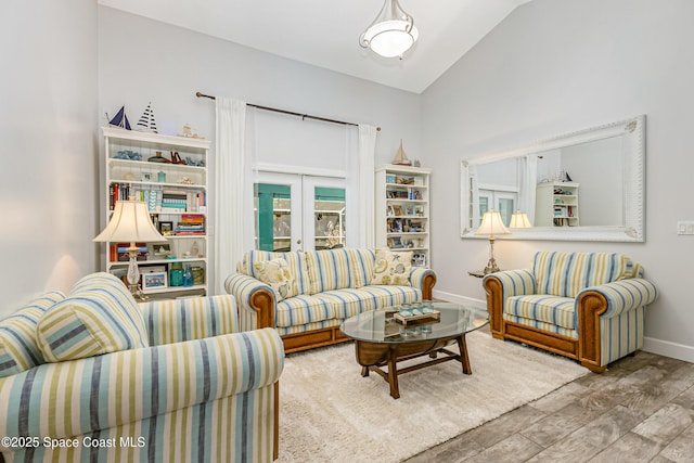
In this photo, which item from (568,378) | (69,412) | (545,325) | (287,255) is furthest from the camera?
(287,255)

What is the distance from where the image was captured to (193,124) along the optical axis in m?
4.09

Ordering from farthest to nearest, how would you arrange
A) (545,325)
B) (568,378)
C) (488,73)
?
(488,73) > (545,325) > (568,378)

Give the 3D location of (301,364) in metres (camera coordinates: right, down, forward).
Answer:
(-0.38, 1.12, 2.89)

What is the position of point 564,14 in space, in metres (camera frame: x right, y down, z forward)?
(2.39, -2.39, 3.80)

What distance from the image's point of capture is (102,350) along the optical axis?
1.23 meters

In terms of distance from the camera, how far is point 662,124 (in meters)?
3.08

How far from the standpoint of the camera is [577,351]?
2.81 meters

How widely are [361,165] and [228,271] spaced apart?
2.42m

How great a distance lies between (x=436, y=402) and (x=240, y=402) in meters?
1.37

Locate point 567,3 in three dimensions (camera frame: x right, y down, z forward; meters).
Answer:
(2.41, -2.49, 3.77)

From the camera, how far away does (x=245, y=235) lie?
14.1 feet

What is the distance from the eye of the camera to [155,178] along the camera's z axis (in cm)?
381

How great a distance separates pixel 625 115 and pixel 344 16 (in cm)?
317

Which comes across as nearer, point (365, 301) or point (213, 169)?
point (365, 301)

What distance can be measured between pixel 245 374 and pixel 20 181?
1369mm

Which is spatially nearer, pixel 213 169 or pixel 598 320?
pixel 598 320

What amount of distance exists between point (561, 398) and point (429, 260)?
3.35m

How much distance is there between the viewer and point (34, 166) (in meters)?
1.75

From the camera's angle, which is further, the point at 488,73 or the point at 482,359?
the point at 488,73

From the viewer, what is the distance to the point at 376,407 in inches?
85.9

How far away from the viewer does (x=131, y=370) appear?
1185 millimetres

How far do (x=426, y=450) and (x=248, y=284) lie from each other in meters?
1.89
